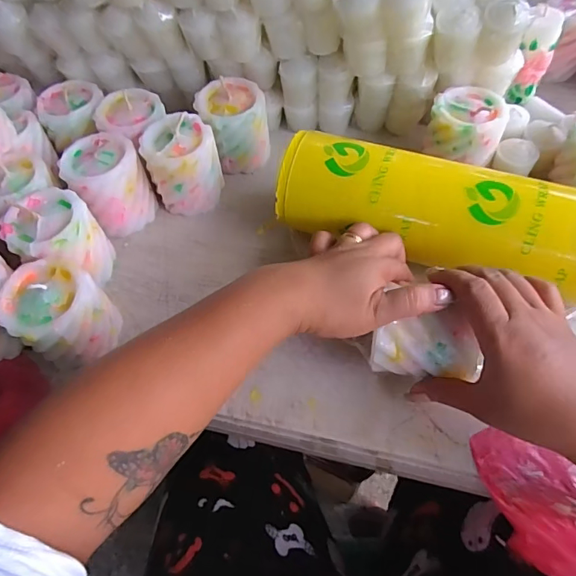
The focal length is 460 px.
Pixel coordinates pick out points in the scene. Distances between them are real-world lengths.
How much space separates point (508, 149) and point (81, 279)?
0.401 metres

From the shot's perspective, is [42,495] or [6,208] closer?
[42,495]

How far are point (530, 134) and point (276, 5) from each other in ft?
0.892

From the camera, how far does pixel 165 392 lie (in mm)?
264

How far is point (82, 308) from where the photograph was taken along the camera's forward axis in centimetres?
33.8

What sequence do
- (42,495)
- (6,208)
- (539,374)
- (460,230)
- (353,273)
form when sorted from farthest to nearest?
1. (6,208)
2. (460,230)
3. (353,273)
4. (539,374)
5. (42,495)

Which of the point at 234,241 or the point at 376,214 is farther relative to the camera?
the point at 234,241

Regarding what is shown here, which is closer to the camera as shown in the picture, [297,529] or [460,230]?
[460,230]

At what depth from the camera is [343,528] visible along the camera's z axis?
907mm

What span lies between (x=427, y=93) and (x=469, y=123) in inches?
2.55

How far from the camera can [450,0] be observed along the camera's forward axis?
1.351 feet

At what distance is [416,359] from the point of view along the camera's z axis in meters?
0.320

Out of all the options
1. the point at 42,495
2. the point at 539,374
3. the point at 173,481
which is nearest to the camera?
the point at 42,495

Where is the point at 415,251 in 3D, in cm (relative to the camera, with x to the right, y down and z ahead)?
(10.2, -2.9, 36.8)

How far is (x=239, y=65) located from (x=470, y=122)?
23.7 cm

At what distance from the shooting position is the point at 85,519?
242 mm

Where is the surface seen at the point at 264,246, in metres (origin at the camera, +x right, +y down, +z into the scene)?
(-0.023, -0.039, 0.440)

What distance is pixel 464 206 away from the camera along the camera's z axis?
349 millimetres

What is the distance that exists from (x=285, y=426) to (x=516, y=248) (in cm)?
21.9

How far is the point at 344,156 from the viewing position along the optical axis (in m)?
0.376

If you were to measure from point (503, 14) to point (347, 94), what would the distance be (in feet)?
0.505

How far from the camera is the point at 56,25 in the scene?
1.470 ft

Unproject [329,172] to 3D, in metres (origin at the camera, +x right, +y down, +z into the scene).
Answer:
(0.034, -0.094, 0.374)
